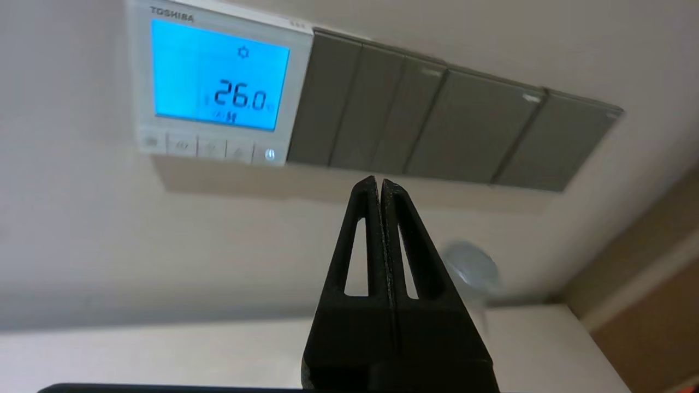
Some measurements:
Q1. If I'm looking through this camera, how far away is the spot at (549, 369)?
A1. 394 mm

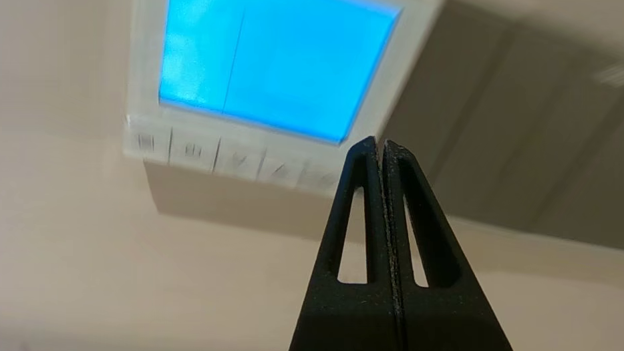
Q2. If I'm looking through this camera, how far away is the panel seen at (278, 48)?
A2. 136 mm

